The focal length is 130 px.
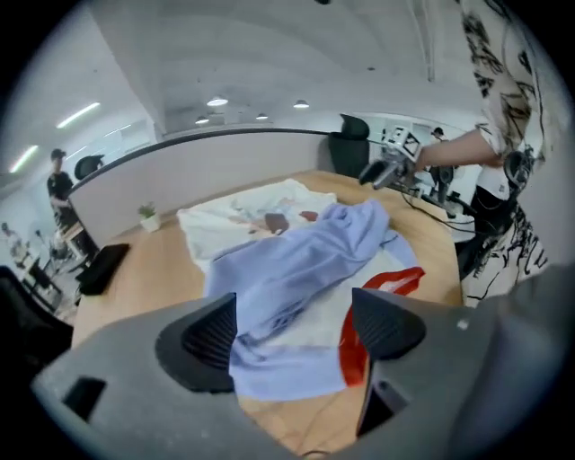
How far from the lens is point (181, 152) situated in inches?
14.78

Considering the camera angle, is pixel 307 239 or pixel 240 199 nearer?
pixel 307 239

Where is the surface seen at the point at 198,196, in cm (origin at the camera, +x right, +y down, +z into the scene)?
(-39.3, -12.9, 49.3)

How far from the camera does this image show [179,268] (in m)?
0.218

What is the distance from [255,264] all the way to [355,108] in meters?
6.222

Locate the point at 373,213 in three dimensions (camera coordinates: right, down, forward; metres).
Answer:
(0.183, -0.031, 0.281)

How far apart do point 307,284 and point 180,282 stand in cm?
22.3

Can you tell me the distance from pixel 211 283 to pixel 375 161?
1.625 feet

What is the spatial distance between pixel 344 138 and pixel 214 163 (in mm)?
871

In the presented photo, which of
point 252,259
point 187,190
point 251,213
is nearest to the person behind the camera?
point 252,259

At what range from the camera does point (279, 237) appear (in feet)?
0.858

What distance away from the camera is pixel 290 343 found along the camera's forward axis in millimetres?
132

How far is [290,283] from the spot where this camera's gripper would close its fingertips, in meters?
0.077

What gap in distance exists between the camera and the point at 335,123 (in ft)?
14.769

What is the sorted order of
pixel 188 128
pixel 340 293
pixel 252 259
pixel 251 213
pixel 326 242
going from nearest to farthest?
pixel 340 293
pixel 252 259
pixel 326 242
pixel 251 213
pixel 188 128

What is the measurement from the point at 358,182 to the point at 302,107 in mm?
5264

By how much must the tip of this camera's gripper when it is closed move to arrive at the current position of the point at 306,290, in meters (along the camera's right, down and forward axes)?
(0.012, 0.035, 0.068)

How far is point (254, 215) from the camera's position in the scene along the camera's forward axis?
36.8 cm

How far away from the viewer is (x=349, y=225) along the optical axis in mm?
281

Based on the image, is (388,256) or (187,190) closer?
(388,256)

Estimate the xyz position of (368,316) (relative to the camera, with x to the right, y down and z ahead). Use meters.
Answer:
(0.046, 0.054, 0.066)

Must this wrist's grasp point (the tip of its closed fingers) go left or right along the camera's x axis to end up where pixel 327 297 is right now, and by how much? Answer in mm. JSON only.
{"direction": "right", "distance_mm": 43}

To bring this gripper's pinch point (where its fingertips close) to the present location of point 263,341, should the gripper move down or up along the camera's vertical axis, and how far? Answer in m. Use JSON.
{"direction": "down", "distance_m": 0.085}

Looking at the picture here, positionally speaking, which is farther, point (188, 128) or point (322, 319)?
point (188, 128)

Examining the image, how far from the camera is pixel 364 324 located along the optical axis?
0.227ft

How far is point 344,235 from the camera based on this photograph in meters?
0.260

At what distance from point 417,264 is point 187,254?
0.482 metres
